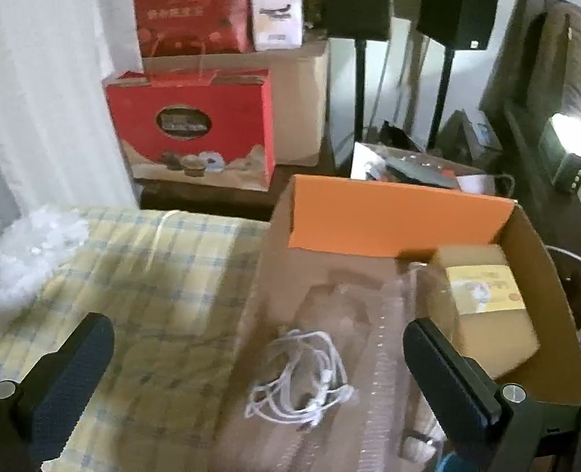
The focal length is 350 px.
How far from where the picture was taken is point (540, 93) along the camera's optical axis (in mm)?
690

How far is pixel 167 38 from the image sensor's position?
1.914 ft

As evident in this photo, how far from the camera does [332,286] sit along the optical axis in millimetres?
353

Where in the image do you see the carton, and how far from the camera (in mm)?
[485, 298], 268 mm

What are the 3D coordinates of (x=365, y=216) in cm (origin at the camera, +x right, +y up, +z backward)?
(7.5, 1.9, -34.5)

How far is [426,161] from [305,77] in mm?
309

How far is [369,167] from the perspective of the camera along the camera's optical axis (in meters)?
0.705

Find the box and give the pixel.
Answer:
(399, 213)

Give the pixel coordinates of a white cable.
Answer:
[302, 390]

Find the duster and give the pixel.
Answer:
[34,247]

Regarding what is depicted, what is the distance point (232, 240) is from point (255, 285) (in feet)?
0.548

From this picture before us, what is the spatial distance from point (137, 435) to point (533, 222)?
0.662m

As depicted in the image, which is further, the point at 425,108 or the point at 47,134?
the point at 425,108

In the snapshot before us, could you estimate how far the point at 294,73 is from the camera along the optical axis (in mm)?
628

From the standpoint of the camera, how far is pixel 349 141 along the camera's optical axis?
3.525 ft

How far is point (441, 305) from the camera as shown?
0.288 m

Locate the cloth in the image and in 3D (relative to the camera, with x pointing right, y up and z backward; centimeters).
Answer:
[154,321], at (-13.2, -8.6, -32.0)

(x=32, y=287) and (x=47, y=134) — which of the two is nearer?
(x=32, y=287)

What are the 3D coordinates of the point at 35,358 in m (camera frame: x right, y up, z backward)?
(-0.257, -0.132, -0.275)

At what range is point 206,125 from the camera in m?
0.632

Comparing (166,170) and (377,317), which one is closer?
(377,317)

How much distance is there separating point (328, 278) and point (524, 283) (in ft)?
0.674
